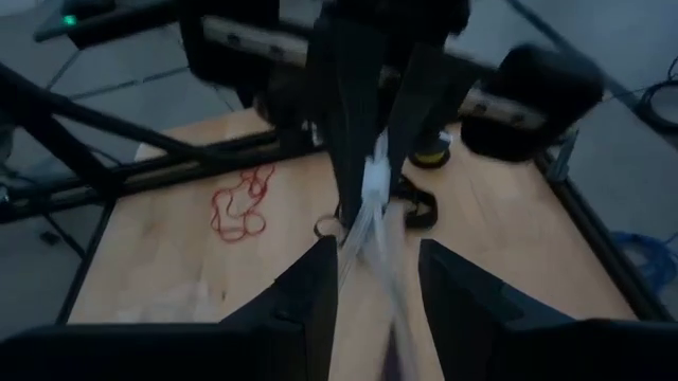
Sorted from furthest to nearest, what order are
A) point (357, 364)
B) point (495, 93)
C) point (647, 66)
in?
1. point (647, 66)
2. point (357, 364)
3. point (495, 93)

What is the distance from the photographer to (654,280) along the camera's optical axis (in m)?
1.042

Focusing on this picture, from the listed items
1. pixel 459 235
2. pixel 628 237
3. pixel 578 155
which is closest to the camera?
pixel 459 235

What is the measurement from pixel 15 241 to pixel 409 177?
209.0 cm

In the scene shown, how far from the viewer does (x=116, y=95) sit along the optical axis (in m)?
2.497

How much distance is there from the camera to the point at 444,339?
3.18 inches

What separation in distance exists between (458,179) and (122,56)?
3361mm

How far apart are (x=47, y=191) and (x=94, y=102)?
229.5 cm

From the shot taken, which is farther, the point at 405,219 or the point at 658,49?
the point at 658,49

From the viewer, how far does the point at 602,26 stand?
1.950 metres

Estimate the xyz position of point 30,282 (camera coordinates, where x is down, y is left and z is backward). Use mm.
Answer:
(400, 1385, -1509)

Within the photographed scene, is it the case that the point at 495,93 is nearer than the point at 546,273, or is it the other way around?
the point at 495,93

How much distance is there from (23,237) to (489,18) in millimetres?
2996

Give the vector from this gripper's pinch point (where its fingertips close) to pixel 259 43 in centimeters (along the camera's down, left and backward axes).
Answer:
(-8.7, 4.9, -4.8)

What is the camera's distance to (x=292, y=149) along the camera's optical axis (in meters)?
0.618

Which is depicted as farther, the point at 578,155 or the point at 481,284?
the point at 578,155

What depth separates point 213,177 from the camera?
63.5 cm

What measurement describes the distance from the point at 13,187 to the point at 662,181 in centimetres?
192.6

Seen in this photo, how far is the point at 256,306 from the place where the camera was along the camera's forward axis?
63mm

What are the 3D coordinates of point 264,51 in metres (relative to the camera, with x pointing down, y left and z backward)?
(-0.066, 0.037, -0.161)

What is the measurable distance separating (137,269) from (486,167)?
0.566m

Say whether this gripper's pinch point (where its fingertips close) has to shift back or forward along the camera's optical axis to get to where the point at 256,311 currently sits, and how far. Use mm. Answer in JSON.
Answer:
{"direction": "back", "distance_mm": 48}

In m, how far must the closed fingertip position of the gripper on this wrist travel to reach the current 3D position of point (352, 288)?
0.354

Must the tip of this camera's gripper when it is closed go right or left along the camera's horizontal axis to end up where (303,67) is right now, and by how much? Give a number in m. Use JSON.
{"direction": "left", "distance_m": 0.029}

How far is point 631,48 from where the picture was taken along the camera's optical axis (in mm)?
1779

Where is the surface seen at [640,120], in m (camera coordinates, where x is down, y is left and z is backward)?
(-0.309, -1.278, -1.457)

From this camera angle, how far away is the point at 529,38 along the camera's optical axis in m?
2.038
